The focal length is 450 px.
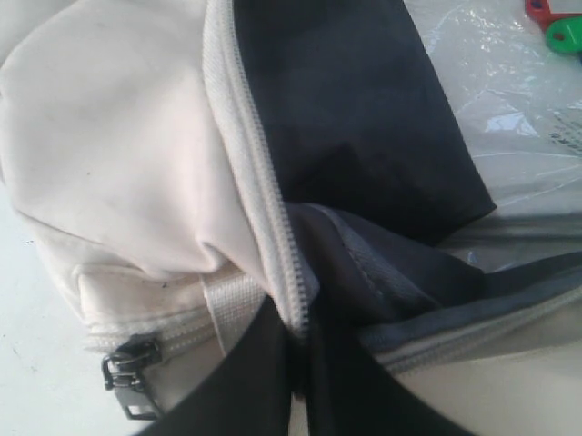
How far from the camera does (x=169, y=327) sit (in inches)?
4.20

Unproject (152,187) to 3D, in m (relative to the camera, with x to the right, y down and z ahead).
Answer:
(-0.034, -0.003, 0.111)

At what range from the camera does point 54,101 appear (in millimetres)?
117

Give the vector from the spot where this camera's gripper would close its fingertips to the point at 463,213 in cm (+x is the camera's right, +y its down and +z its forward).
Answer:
(8.7, -2.4, 10.9)

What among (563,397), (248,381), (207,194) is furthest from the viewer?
(563,397)

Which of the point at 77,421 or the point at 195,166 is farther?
the point at 77,421

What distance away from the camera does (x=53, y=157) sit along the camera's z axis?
0.115 meters

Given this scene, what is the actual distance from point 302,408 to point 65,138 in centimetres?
8.9

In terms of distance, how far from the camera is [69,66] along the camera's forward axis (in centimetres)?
12.0

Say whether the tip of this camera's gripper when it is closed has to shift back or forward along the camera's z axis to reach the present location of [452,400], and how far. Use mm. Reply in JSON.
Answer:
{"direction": "forward", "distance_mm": 83}

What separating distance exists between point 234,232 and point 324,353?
0.033 metres

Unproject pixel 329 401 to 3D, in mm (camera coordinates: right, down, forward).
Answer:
(6, 30, 67)

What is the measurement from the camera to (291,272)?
3.68 inches

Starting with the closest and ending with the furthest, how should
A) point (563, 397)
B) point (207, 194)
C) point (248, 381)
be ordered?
point (248, 381) → point (207, 194) → point (563, 397)

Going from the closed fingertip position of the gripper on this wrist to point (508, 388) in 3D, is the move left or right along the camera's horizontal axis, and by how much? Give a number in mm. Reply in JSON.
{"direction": "right", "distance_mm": 97}

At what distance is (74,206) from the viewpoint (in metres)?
0.111

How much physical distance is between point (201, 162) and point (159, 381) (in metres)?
0.055

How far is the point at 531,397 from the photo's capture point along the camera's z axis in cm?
20.1

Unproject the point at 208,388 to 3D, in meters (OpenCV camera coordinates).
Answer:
(-0.013, 0.030, 0.071)

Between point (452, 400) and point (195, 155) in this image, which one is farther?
point (452, 400)

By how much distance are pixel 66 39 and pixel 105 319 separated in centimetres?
7.5

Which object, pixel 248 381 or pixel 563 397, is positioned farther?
pixel 563 397

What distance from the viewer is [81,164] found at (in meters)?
0.115

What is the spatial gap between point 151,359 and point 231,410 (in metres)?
0.049

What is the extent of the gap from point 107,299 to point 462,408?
0.167m

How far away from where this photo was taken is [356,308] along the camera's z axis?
126 millimetres

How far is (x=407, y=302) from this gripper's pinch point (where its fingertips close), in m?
0.044
